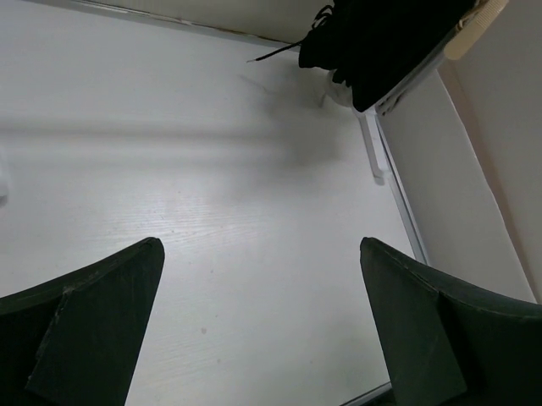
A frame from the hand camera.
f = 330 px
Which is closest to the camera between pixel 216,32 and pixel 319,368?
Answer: pixel 319,368
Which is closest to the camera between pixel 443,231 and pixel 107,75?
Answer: pixel 107,75
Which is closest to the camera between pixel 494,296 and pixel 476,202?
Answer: pixel 494,296
